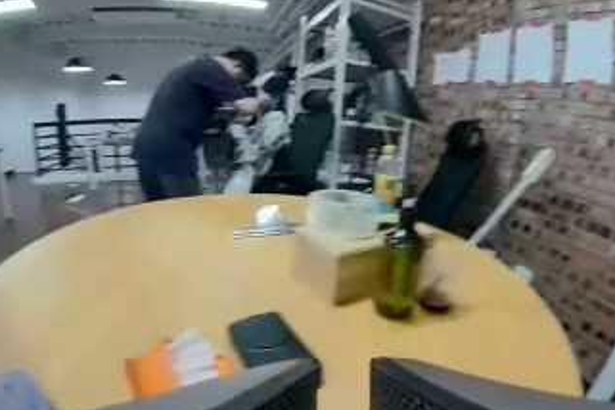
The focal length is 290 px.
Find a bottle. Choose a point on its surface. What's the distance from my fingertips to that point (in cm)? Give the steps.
Where the fingertips would meet: at (353, 345), depth ≈ 11.0 cm
Bottle: at (405, 244), depth ≈ 36.1 cm
Ahead = object depth - fingertip depth = 36.1 - 11.0 = 25.1 cm
Right of the fingertips ≈ 8.3 cm
Down from the fingertips ≈ -1.3 cm
Distance = sqrt(ahead^2 + right^2 + down^2) = sqrt(25.1^2 + 8.3^2 + (-1.3)^2) = 26.5 cm
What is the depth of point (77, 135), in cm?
396.3
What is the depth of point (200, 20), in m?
4.244
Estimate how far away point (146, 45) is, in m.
4.387
